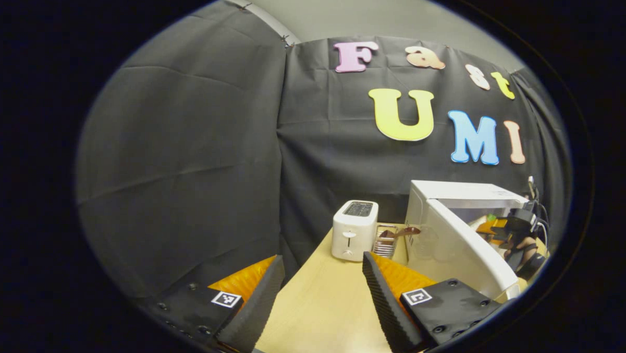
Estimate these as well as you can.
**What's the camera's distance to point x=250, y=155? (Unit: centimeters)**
~72 cm

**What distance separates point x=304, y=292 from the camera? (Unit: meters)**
~0.35 m

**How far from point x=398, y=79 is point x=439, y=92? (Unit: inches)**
~10 in

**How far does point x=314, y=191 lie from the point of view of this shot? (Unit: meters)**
~0.92 m

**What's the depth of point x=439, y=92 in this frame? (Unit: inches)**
~24 in

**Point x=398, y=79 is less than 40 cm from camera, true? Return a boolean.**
False

